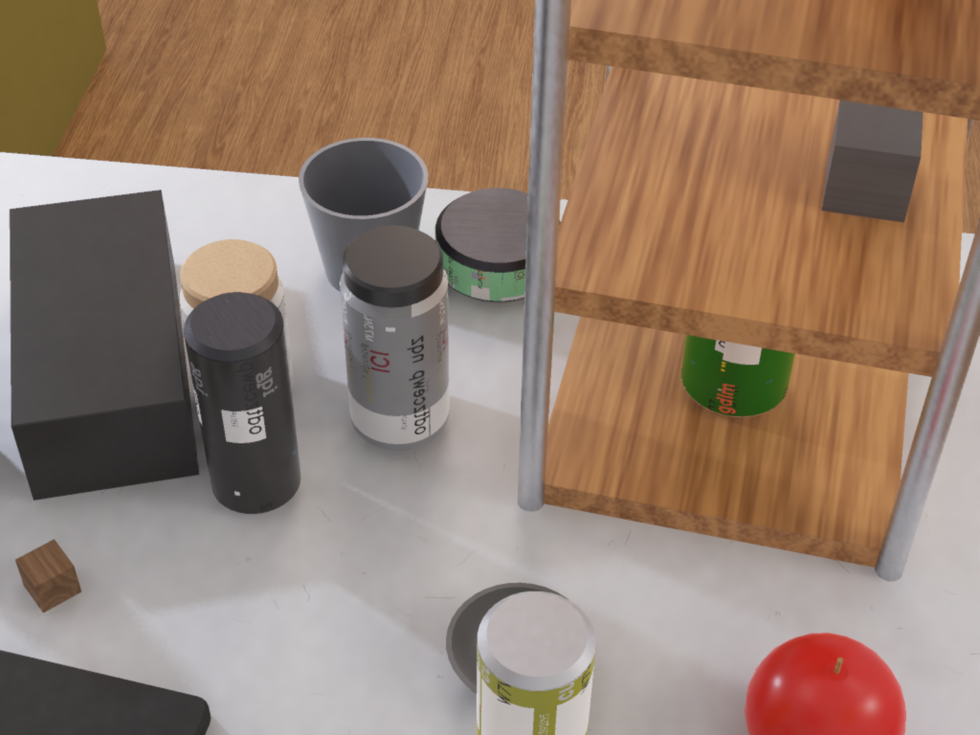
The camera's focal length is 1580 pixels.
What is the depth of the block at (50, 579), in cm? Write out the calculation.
Physical size: about 3.2 cm
Edge pixels: (34, 549), (63, 601)
Size in the image = sqrt((63 - 34)^2 + (601 - 549)^2) = 60 px
Depth = focal length * physical size / size in the image = 1580 * 3.2 / 60 = 84.3 cm
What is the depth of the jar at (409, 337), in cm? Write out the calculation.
Physical size: about 6.0 cm
Edge pixels: (344, 339), (448, 336)
Size in the image = sqrt((448 - 344)^2 + (339 - 336)^2) = 104 px
Depth = focal length * physical size / size in the image = 1580 * 6.0 / 104 = 91.2 cm
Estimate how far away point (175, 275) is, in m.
1.061
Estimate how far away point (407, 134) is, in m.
2.407
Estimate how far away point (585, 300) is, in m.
0.808
